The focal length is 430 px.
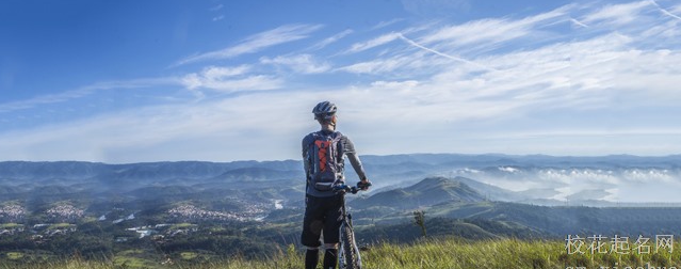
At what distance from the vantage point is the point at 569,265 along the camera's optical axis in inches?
283

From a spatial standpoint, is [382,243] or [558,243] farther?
[382,243]

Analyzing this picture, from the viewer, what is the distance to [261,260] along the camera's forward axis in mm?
10210

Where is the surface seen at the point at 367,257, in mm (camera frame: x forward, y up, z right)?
(9706, -2767, 597)

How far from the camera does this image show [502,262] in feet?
24.5

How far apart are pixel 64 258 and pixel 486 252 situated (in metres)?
10.3

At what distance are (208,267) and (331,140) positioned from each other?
4.42m

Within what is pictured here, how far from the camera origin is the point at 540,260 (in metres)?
7.38

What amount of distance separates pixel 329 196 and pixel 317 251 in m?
0.94

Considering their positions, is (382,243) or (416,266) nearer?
(416,266)

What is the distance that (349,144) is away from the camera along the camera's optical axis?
7.39 m

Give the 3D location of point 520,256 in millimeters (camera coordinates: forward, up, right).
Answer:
(7784, -2207, 3247)

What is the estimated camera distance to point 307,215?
7.22 metres

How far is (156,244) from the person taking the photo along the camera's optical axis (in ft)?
39.5

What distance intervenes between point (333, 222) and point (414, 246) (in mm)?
4590

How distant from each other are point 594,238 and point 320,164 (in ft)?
19.8

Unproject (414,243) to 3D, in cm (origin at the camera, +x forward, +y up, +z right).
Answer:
(1155, -293, 196)

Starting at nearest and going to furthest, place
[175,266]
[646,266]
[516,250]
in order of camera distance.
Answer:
[646,266] → [516,250] → [175,266]

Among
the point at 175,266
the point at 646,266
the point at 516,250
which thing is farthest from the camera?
the point at 175,266

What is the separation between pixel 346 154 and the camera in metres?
7.30

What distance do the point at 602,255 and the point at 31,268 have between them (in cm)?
1149

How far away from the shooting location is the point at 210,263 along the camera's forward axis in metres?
10.0

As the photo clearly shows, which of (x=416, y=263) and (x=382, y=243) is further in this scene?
(x=382, y=243)
